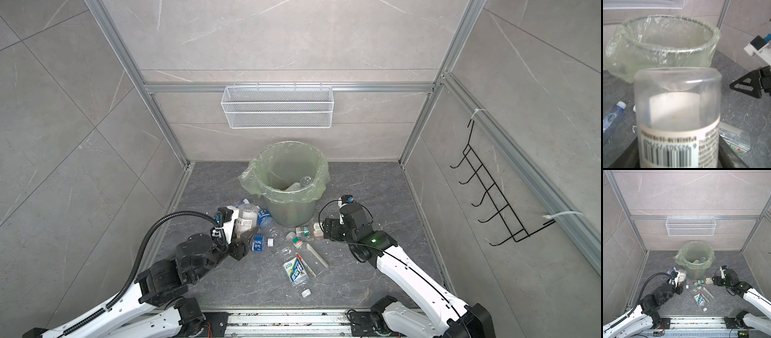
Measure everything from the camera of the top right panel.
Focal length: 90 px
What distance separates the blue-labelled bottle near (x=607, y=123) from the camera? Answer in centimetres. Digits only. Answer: 32
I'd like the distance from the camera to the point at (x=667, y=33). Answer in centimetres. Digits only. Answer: 38
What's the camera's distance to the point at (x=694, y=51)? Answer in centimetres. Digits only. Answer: 19
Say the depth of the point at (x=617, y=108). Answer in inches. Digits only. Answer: 13
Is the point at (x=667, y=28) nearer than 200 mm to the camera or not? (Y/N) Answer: N
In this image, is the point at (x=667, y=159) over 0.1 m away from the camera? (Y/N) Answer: N
